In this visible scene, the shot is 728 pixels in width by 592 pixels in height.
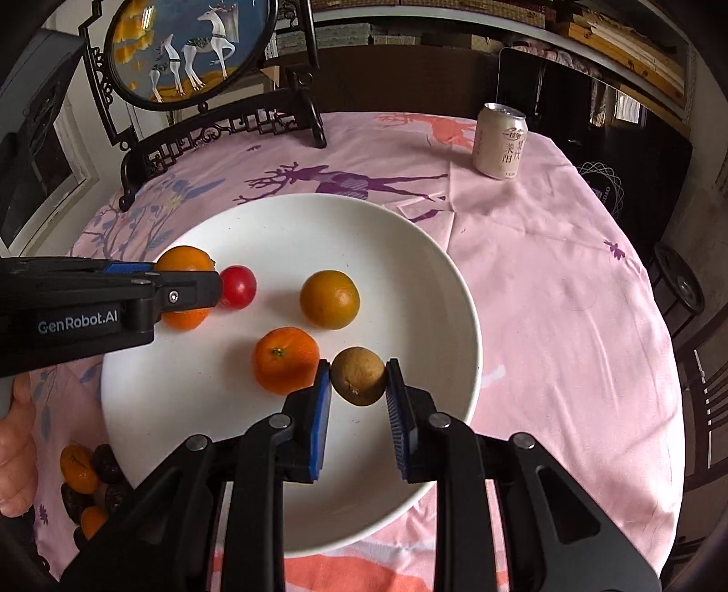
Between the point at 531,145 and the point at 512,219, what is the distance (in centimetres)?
28.2

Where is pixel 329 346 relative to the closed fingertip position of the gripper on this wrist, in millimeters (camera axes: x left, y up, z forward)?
(20, 6, 42)

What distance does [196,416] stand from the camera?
143mm

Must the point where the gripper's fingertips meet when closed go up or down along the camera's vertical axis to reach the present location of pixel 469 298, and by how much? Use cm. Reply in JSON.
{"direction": "up", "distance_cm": 3.6}

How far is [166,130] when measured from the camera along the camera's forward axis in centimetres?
33.4

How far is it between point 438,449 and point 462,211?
0.225 meters

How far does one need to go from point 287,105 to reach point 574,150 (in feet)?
7.107

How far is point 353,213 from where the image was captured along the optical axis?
0.216m

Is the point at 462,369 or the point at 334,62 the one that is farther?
the point at 334,62

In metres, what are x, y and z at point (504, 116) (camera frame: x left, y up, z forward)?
(-0.163, 0.206, 0.238)

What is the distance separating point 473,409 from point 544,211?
9.59 inches

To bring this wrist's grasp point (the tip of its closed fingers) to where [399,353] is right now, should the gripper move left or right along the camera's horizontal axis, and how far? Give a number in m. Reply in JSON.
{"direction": "right", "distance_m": 0.022}

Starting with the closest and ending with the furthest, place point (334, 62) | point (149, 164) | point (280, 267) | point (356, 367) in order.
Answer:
1. point (356, 367)
2. point (280, 267)
3. point (149, 164)
4. point (334, 62)

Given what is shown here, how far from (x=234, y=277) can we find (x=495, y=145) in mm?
306

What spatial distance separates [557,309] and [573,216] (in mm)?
147

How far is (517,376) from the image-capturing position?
0.151 meters

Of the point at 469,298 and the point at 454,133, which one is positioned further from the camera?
the point at 454,133

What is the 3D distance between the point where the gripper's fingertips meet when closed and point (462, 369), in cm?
5.1

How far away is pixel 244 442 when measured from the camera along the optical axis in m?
0.064

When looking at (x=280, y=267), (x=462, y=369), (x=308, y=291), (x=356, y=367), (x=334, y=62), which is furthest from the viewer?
(x=334, y=62)

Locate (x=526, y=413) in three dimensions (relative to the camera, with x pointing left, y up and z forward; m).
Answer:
(-0.099, -0.069, 0.136)

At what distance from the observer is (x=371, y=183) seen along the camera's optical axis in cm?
28.7

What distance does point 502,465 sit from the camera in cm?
6.2

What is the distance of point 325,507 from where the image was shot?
0.348 feet

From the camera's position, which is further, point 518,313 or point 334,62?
point 334,62

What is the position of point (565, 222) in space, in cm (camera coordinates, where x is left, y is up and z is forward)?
(-21.9, 8.1, 23.2)

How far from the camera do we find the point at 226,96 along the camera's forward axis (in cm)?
89.6
